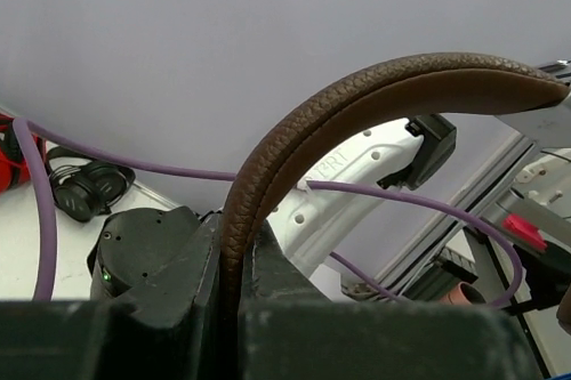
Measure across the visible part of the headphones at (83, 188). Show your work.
Real size ≈ 9.4 cm
Endpoints: (74, 220), (93, 160)
Size in the image = √((93 - 74)² + (220 - 160)²) = 63 px
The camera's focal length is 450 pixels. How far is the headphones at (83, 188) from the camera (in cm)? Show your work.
Distance = focal length · real size / size in the image = 450 · 9.4 / 63 = 67.1 cm
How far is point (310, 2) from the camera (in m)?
0.666
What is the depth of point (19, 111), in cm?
83.9
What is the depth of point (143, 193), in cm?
79.7
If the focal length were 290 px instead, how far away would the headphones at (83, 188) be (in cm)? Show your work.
Distance = focal length · real size / size in the image = 290 · 9.4 / 63 = 43.3 cm
